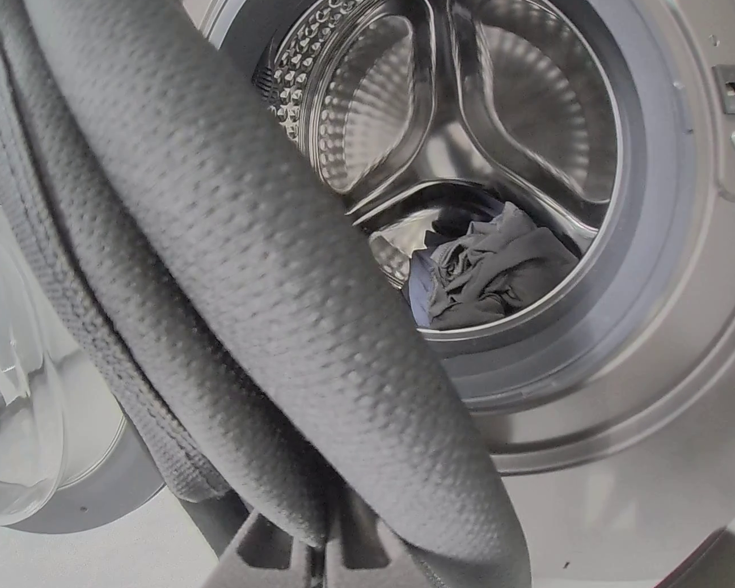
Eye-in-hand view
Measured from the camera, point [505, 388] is 0.178 m away.
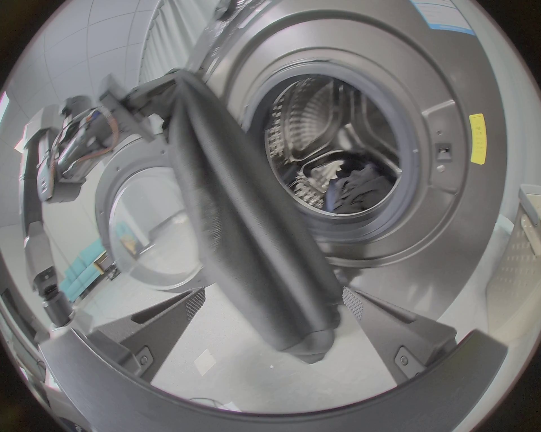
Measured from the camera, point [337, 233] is 0.281 m away.
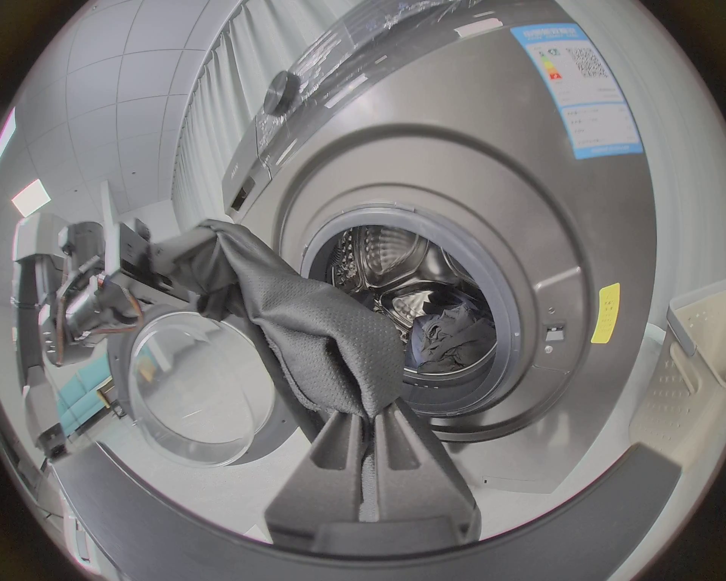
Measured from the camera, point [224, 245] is 0.129 m away.
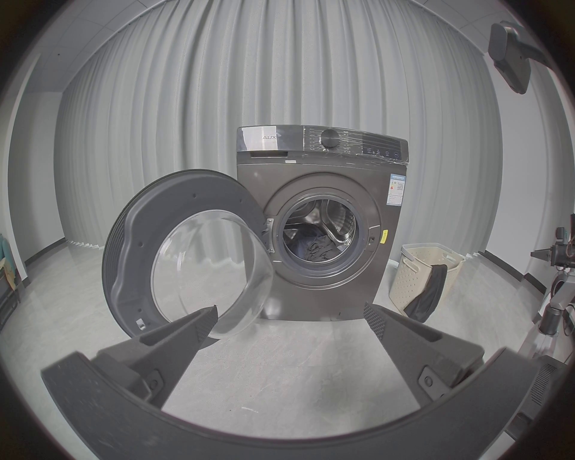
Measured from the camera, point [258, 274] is 0.429 m away.
